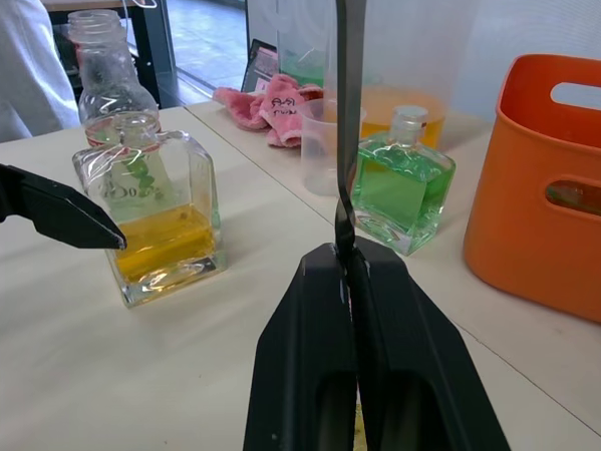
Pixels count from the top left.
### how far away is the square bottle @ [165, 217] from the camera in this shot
11.4 inches

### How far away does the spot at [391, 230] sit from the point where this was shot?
15.1 inches

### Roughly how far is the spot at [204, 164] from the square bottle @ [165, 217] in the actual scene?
1.9 inches

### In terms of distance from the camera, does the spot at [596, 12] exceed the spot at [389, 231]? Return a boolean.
true

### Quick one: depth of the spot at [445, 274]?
14.2 inches

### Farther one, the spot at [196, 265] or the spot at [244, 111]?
the spot at [244, 111]

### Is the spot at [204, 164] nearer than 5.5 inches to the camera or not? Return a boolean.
false

